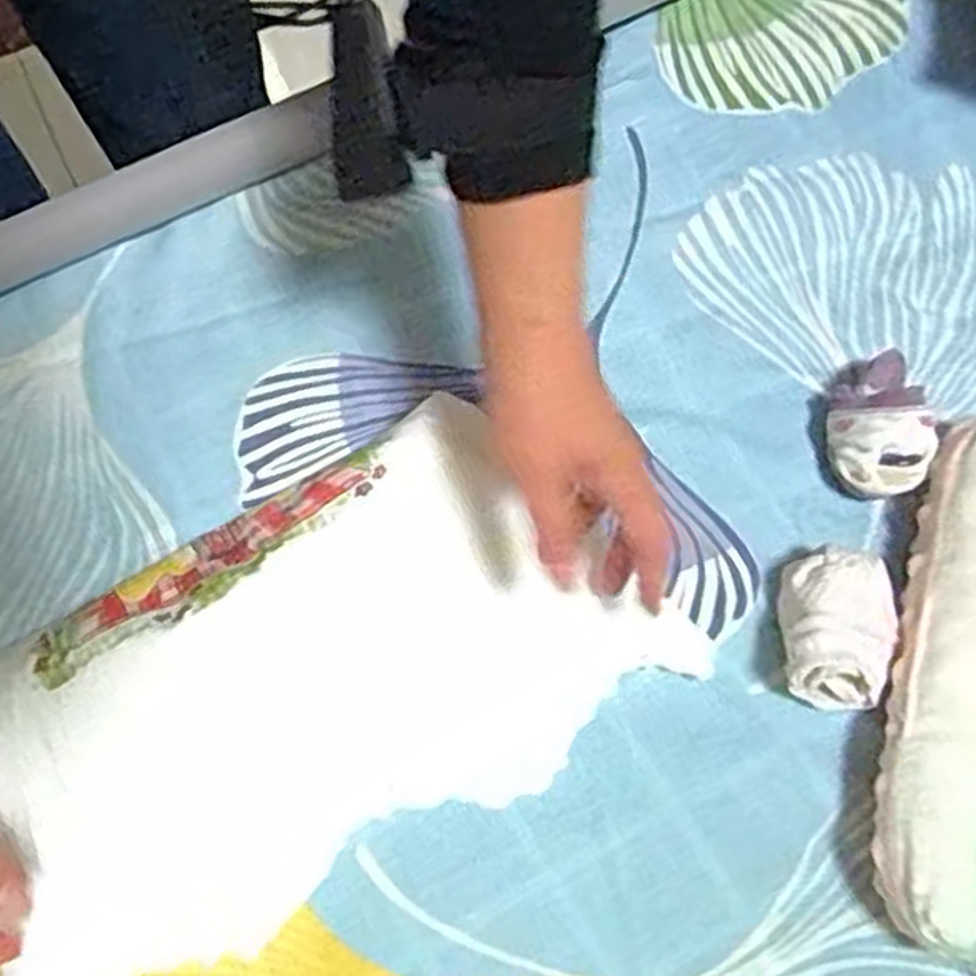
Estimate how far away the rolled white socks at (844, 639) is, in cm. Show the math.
Opposite edges: (836, 547), (837, 712)
True size ≈ 8.1 cm
Size in the image = √((837 − 836)² + (712 − 547)²) = 165 px
Focal length ≈ 980 px
Distance from the camera = focal length × true size / size in the image = 980 × 8.1 / 165 = 48.1 cm
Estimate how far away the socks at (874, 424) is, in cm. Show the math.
Opposite edges: (882, 351), (882, 500)
True size ≈ 7.8 cm
Size in the image = 500 − 351 = 149 px
Distance from the camera = focal length × true size / size in the image = 980 × 7.8 / 149 = 51.3 cm
